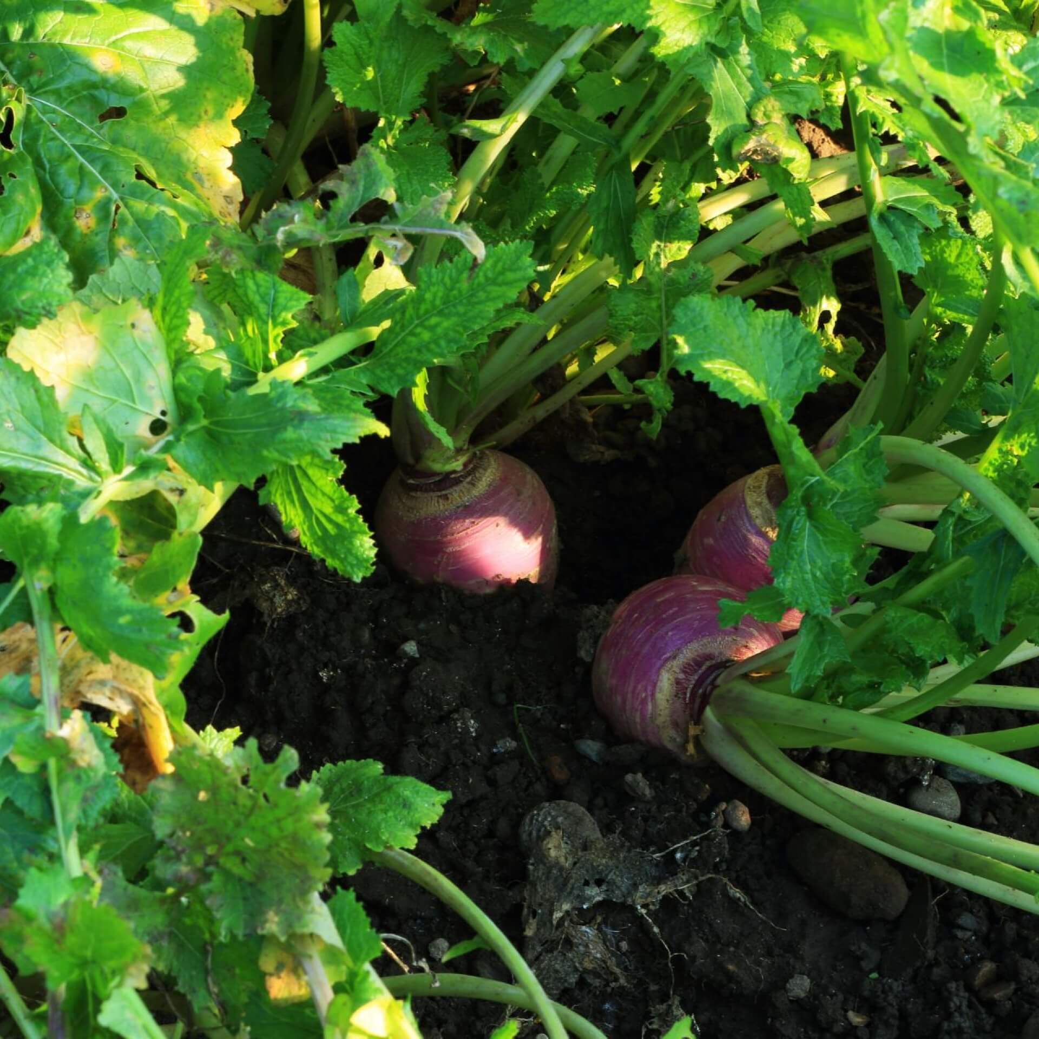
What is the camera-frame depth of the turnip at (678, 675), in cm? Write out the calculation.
Edge pixels: (728, 585), (619, 733)
True span across the view ~ 7.6 cm
Span in pixels = sqrt((728 - 619)**2 + (733 - 585)**2) = 184 px
Focal length ~ 3590 px
Depth = focal length * true span / span in pixels = 3590 * 7.6 / 184 = 148.3 cm
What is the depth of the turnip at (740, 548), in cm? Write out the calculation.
Edge pixels: (779, 466), (779, 629)
True span across the view ~ 6.9 cm
Span in pixels = 629 - 466 = 163 px
Depth = focal length * true span / span in pixels = 3590 * 6.9 / 163 = 152.0 cm
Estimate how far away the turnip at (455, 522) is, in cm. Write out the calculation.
Edge pixels: (374, 522), (556, 522)
True span across the view ~ 7.8 cm
Span in pixels = 556 - 374 = 182 px
Depth = focal length * true span / span in pixels = 3590 * 7.8 / 182 = 153.9 cm
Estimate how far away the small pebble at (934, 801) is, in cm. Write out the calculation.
Edge pixels: (907, 793), (961, 811)
True span across the view ~ 2.3 cm
Span in pixels = sqrt((961 - 907)**2 + (811 - 793)**2) = 57 px
Depth = focal length * true span / span in pixels = 3590 * 2.3 / 57 = 144.9 cm
